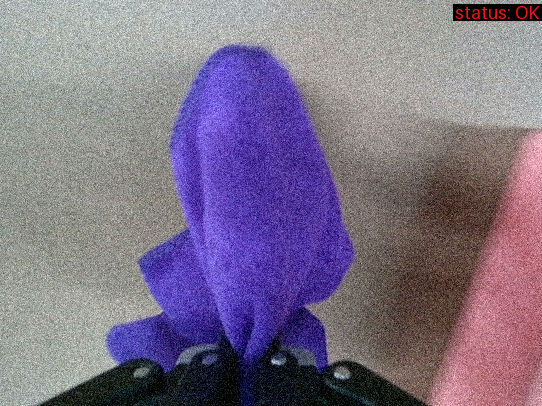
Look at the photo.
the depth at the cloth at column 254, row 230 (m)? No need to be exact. 0.13 m.
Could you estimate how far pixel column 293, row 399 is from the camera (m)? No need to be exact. 0.09 m.
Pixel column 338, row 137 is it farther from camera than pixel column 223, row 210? Yes.
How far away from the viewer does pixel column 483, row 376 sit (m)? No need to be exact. 0.25 m.
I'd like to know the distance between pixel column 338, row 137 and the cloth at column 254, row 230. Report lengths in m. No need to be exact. 0.14 m.
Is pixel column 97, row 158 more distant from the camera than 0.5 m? No.
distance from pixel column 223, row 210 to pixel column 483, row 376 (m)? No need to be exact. 0.22 m.
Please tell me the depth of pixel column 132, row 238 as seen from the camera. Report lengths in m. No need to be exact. 0.28 m.
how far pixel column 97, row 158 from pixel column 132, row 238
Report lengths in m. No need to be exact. 0.06 m.
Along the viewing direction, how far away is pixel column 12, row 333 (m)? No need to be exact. 0.31 m.
